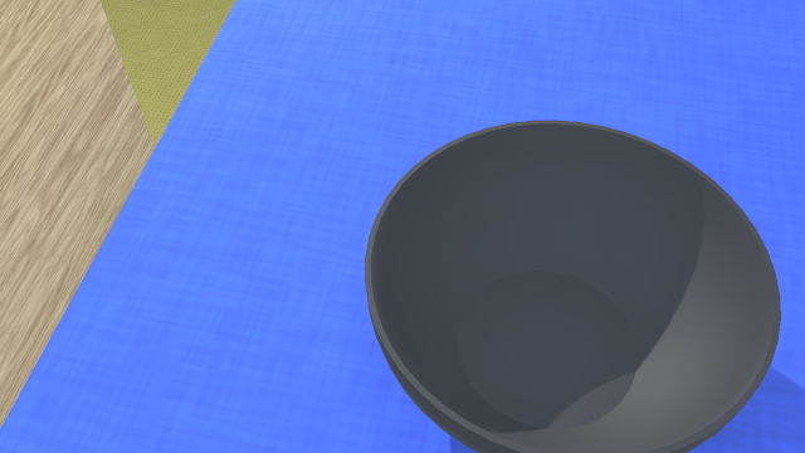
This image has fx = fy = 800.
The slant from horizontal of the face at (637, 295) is 37 deg.
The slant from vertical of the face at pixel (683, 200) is 12 deg.
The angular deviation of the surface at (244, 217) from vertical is 90 deg.
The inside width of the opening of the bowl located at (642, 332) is 13.3cm.
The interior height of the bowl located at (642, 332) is 5.4cm.
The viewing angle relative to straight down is 38 deg.
